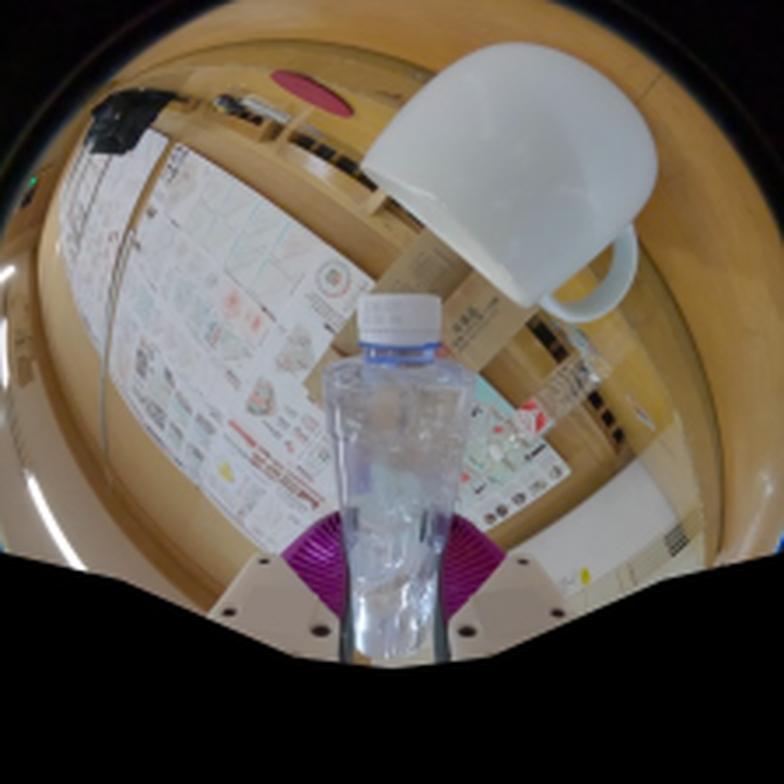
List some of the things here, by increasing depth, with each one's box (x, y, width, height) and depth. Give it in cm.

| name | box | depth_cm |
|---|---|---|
| brown cardboard box | [441, 273, 98, 98] | 43.5 |
| printed paper sheet | [108, 147, 263, 406] | 75.0 |
| printed paper sheet | [458, 378, 112, 150] | 77.1 |

